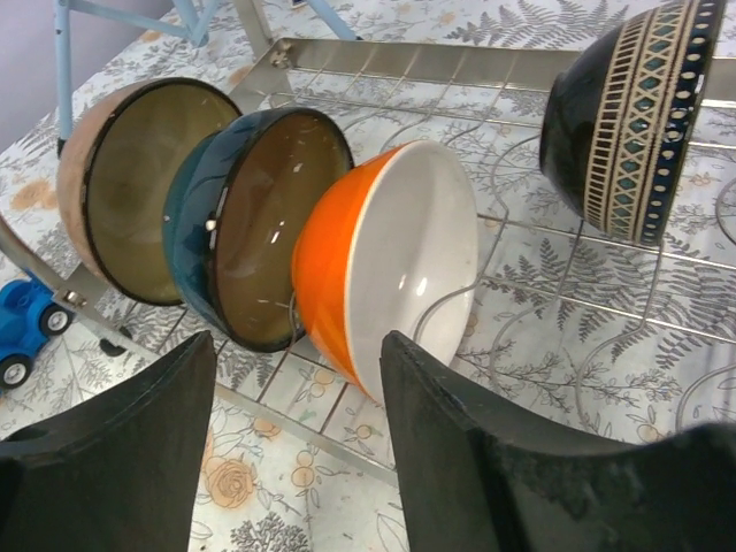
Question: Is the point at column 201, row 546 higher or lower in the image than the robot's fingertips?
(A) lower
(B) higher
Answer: (A)

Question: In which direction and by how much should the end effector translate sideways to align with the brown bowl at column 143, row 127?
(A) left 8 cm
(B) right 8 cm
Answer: (A)

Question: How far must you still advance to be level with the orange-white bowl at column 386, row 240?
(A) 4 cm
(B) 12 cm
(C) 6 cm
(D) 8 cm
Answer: (D)

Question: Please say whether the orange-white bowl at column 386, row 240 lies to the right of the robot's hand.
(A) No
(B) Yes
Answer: (B)

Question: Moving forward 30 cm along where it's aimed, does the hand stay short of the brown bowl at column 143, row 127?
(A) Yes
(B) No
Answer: (B)

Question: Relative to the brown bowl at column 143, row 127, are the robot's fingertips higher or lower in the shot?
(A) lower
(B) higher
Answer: (A)

